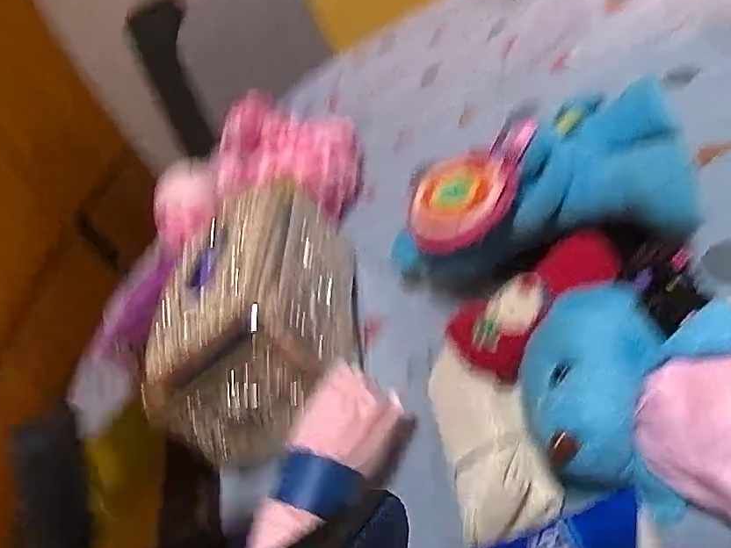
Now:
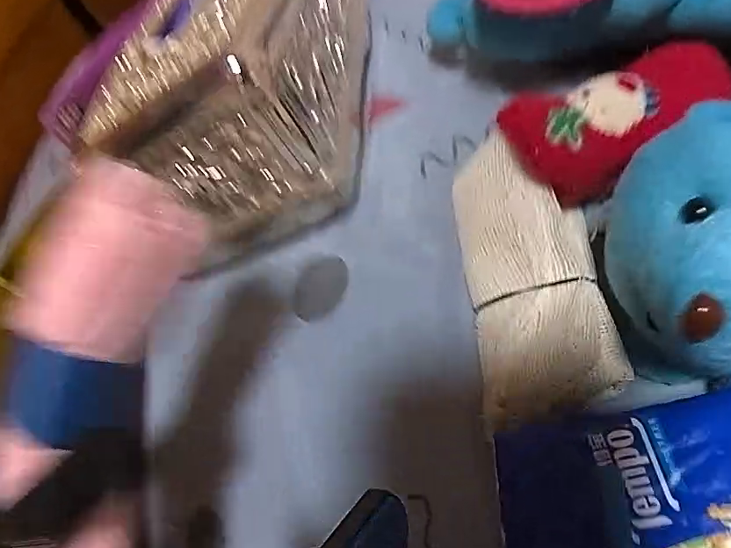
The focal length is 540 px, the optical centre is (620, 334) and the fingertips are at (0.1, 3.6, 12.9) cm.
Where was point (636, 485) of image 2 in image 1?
out of view
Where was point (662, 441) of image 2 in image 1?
[575, 536]
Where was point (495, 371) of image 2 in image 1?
[468, 511]
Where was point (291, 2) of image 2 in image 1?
[284, 260]
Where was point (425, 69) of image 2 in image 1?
[400, 290]
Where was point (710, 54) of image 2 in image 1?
[589, 241]
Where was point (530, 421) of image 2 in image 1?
[493, 541]
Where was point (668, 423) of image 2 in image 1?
[579, 522]
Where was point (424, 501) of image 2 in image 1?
out of view
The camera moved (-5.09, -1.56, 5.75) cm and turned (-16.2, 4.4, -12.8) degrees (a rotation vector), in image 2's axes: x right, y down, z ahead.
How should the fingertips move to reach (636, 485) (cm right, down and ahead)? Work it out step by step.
Same point in image 1: out of view, so can't triangulate
Depth by eye ≈ 13.2 cm
Right of the camera = (x - centre x) × depth / focal length = (636 - 620) × 13.2 / 540 = 0.4 cm
Down from the camera = (y - centre y) × depth / focal length = (485 - 334) × 13.2 / 540 = 3.7 cm
Offset = (right, down, depth) - fingertips = (0.4, 3.7, 13.2) - (0.1, 3.6, 12.9) = (0.3, 0.1, 0.3) cm
Between the fingers? yes
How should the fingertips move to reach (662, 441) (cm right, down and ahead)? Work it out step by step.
Same point in image 1: (575, 536)
Lens distortion: small
With the camera's turn undone = (575, 536) rotated by (16.2, -4.4, 12.8) degrees = (512, 359)
Shift in x = 512 - 662 = -150 px
Pixels from centre = 512 - 620 = -108 px
Depth = (focal length × move right - pixels from centre × move ahead) / shift = (540 × (-5.09) - (-108) × 5.75) / (-150) = (-2748.6 - (-621)) / (-150) = -2127.6 / (-150) = 14.2 cm
Right of the camera = (x - centre x) × depth / focal length = (662 - 620) × 14.2 / 540 = 1.1 cm
Down from the camera = (y - centre y) × depth / focal length = (441 - 334) × 14.2 / 540 = 2.8 cm
Offset = (right, down, depth) - fingertips = (1.1, 2.8, 14.2) - (0.1, 3.6, 12.9) = (1.0, -0.8, 1.3) cm
Between the fingers? maybe
